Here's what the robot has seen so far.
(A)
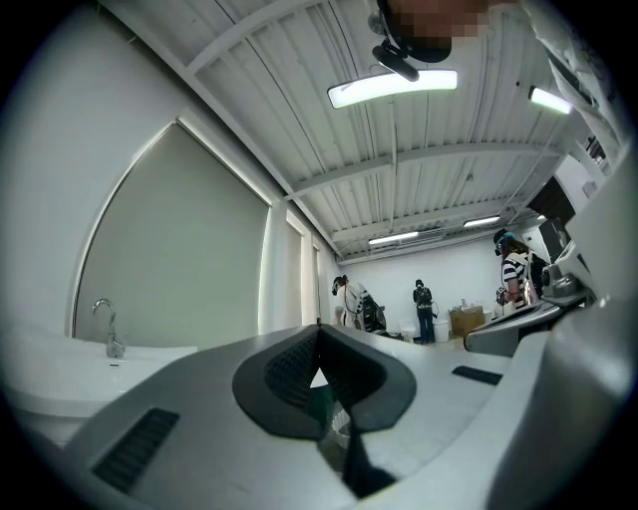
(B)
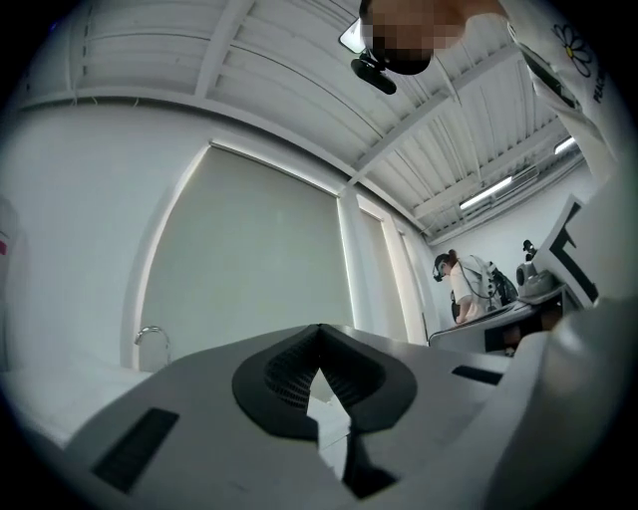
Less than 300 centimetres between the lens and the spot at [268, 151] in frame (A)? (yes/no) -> yes
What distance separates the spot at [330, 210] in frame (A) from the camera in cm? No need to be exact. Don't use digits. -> two hundred eighty-two centimetres
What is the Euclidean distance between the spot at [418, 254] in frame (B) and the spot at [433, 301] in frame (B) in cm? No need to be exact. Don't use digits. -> ninety-two centimetres
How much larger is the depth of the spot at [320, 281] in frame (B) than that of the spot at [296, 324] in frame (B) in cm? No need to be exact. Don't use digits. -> twenty-five centimetres
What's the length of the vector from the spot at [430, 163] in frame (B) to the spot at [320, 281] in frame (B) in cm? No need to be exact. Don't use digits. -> two hundred twenty-nine centimetres
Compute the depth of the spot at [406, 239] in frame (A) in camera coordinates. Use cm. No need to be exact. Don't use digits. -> three hundred seventy centimetres
